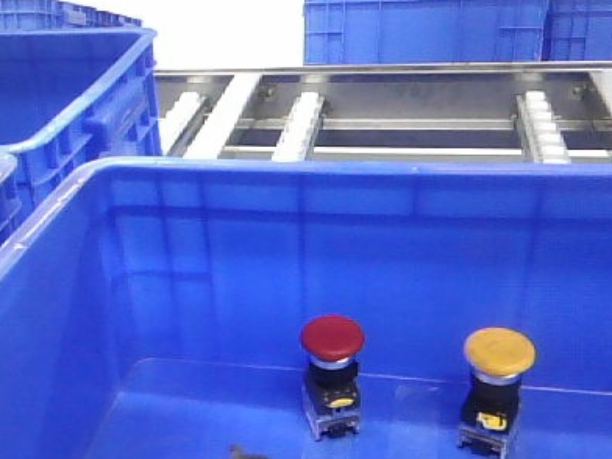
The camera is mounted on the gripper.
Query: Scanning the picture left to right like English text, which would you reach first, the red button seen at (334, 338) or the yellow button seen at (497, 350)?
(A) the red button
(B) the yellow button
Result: (A)
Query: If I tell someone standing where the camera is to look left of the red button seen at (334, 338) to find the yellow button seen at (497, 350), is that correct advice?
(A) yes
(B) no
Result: (B)
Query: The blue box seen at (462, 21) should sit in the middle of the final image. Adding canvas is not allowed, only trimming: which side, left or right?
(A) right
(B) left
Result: (B)
